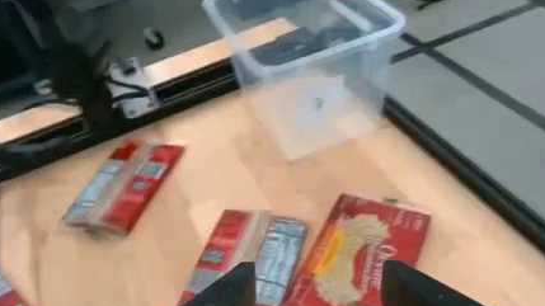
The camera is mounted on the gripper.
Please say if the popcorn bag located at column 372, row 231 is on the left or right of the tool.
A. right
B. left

A. right

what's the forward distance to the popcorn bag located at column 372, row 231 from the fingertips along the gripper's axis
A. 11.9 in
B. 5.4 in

A. 11.9 in

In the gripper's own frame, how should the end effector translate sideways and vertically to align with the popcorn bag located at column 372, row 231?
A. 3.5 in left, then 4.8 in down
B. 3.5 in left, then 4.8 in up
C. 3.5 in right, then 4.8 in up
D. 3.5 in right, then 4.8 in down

D. 3.5 in right, then 4.8 in down

